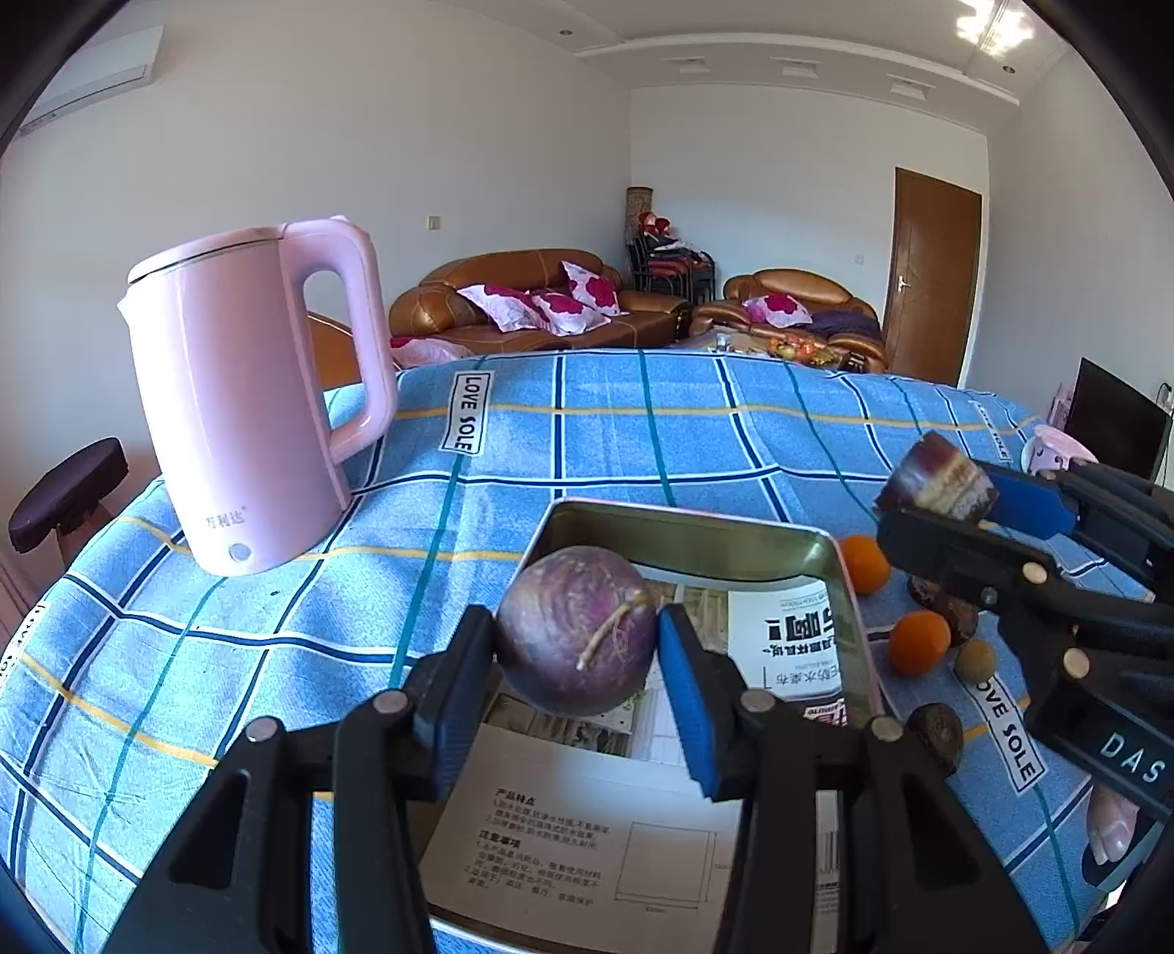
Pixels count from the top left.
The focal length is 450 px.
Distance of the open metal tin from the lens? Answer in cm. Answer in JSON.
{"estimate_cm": 22.7}
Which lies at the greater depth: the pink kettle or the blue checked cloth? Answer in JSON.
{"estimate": "blue checked cloth"}
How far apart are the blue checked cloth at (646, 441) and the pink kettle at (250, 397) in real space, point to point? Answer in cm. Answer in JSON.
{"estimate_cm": 29.1}
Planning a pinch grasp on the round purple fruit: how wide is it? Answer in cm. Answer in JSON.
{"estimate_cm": 4.0}
